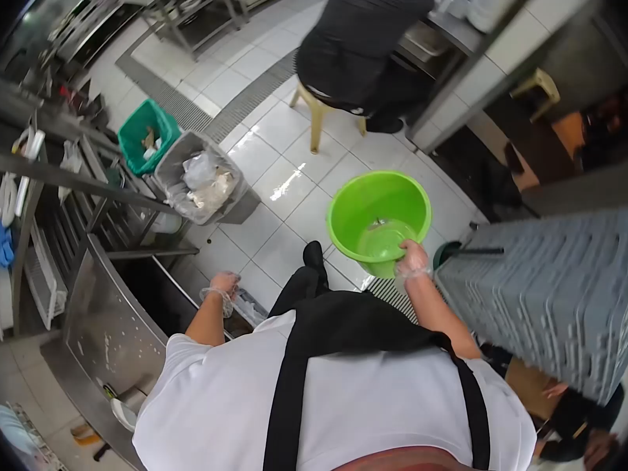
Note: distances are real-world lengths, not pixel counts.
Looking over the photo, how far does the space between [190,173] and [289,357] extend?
41.64 inches

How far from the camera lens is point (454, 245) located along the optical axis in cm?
135.2

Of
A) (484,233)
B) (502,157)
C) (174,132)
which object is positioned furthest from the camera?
(502,157)

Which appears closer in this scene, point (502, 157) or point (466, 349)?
point (466, 349)

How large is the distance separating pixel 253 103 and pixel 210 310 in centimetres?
148.1

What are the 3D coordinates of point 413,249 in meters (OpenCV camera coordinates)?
(0.237, 0.034, 0.543)

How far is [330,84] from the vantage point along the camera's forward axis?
0.87 m

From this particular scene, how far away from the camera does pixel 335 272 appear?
51.27 inches

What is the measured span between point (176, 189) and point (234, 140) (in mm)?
669

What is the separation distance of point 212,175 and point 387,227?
816 millimetres

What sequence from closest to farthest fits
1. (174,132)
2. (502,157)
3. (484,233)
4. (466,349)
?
1. (466,349)
2. (174,132)
3. (484,233)
4. (502,157)

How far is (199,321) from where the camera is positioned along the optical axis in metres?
0.45

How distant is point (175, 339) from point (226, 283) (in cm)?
35.2

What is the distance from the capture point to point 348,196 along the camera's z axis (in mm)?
762

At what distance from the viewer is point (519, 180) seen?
1.29 meters

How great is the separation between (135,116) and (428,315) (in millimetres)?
1557

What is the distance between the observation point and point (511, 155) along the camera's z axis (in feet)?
4.58

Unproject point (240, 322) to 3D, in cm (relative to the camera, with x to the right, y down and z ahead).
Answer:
(-39.1, 46.3, 118.6)

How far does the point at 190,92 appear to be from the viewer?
1.45 meters

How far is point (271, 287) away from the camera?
1.39m

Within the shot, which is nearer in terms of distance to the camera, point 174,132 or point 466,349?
point 466,349

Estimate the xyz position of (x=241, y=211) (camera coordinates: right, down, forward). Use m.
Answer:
(-0.439, -0.142, 1.416)

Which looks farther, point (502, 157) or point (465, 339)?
point (502, 157)
